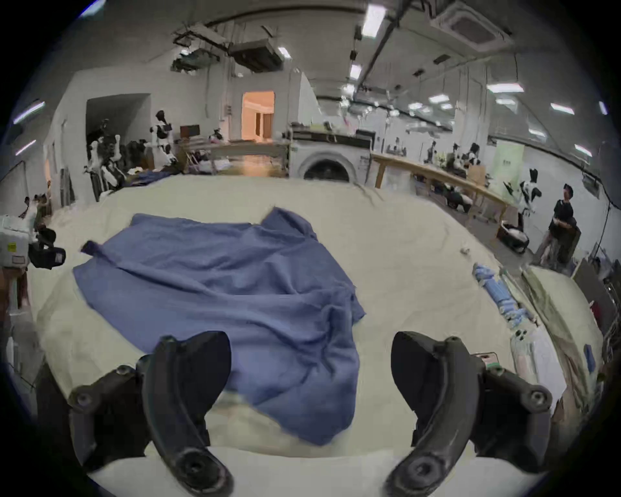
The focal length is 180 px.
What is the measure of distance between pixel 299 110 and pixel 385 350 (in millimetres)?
6486

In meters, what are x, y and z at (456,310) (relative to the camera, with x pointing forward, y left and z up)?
(0.262, -0.274, -0.116)

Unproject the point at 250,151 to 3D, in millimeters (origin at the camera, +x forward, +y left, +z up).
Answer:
(1323, 489, 798)

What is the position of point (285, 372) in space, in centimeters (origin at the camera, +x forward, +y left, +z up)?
(16.6, 2.7, -13.1)

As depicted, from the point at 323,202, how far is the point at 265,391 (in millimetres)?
574

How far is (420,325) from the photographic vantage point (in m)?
0.24

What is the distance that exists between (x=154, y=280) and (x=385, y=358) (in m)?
0.38

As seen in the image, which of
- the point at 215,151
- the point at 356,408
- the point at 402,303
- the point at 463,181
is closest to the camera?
the point at 356,408

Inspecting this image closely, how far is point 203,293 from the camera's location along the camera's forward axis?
0.24 meters

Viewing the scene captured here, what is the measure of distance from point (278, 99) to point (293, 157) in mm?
5265

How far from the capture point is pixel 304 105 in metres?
5.08

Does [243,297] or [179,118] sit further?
[179,118]

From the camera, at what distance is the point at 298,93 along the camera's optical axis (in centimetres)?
440.9

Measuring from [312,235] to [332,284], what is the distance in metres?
0.13

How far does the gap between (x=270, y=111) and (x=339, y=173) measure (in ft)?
18.10

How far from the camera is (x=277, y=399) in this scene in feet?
0.46

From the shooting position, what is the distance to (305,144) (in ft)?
3.84

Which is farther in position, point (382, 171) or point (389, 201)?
point (382, 171)

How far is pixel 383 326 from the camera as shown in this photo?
0.24 metres

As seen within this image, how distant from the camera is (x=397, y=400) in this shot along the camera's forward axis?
148 mm

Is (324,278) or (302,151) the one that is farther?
(302,151)

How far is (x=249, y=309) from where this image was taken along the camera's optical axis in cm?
22.4

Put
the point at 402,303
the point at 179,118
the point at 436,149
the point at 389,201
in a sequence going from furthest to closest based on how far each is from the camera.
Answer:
the point at 436,149, the point at 179,118, the point at 389,201, the point at 402,303
